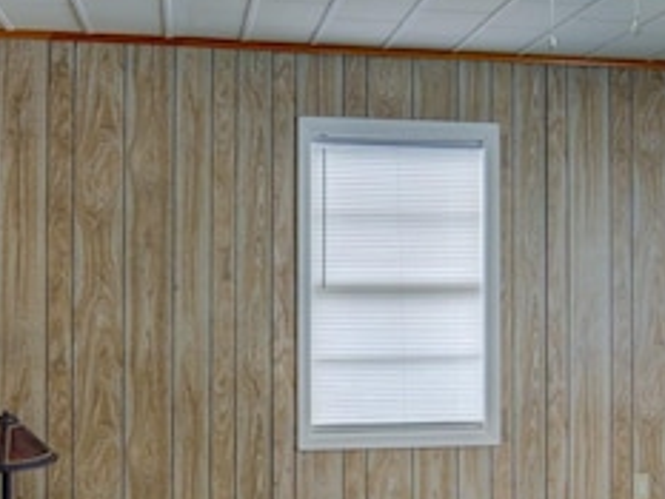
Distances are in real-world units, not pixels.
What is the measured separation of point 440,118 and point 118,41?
4.73 ft

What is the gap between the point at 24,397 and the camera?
343cm

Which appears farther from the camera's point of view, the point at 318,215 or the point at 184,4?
the point at 318,215

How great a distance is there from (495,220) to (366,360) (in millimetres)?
856

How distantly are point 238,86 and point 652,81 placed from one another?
1.94 meters

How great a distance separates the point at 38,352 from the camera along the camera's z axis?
11.3ft

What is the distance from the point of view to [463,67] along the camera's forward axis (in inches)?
152

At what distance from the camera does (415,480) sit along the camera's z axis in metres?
3.75

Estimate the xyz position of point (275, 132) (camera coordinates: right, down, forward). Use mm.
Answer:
(-255, -504, 3667)

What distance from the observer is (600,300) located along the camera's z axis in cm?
393

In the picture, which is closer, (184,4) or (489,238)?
(184,4)

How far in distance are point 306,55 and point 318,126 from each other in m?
0.32

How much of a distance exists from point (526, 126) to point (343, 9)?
45.9 inches

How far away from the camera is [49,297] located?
11.4ft

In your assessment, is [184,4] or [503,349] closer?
[184,4]

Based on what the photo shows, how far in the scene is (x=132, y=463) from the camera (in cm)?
350

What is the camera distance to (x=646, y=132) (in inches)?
158

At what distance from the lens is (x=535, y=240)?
3.88m

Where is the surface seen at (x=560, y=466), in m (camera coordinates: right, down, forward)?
(1.03, 0.99, 3.88)

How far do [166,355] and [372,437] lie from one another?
0.97 meters

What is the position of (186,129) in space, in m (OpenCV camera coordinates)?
(-0.63, -0.51, 3.59)
